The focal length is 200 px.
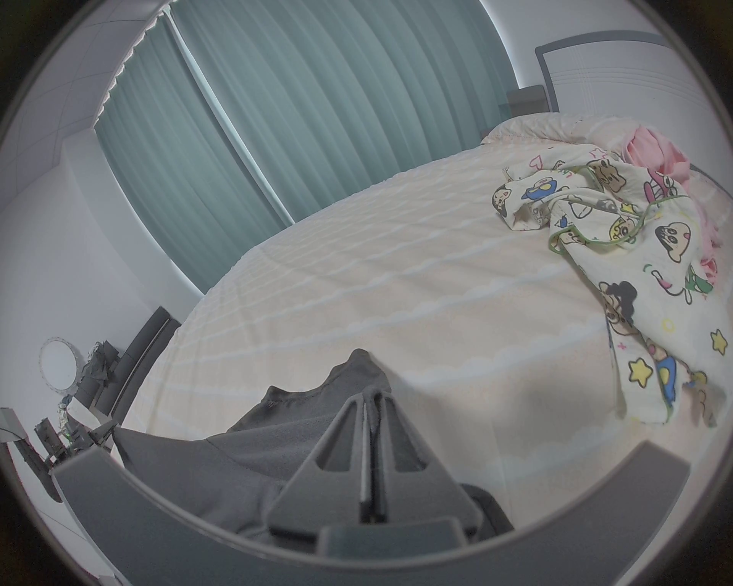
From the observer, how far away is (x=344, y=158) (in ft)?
3.574

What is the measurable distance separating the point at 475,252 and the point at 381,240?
18.6 cm

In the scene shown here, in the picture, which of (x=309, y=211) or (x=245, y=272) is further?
(x=309, y=211)

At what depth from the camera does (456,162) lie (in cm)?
57.6

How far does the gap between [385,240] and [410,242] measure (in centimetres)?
6.0

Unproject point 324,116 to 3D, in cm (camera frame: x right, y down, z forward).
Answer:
(-24.4, -104.9, 91.7)

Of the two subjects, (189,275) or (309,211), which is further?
(189,275)

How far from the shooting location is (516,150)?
450 millimetres

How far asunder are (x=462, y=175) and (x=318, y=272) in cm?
46.6

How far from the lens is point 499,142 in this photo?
61.9cm

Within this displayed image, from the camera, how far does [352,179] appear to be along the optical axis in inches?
46.29

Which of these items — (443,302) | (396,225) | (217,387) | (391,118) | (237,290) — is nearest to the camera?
(443,302)

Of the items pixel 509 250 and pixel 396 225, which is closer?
pixel 509 250

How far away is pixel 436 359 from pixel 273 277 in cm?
48.2

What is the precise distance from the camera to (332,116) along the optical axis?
0.919 metres

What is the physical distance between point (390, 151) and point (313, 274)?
1.088 metres

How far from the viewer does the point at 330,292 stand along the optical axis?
31.3cm

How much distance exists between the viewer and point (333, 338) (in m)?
0.232

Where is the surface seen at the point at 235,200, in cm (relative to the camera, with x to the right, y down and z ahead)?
(-99.7, -71.2, 126.3)

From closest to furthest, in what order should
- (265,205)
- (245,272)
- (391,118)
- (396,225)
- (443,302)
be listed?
(443,302), (396,225), (245,272), (391,118), (265,205)

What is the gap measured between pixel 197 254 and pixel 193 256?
2.67 inches

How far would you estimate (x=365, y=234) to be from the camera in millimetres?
431

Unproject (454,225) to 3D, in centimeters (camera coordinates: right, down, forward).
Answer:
(14.5, -11.0, 29.7)
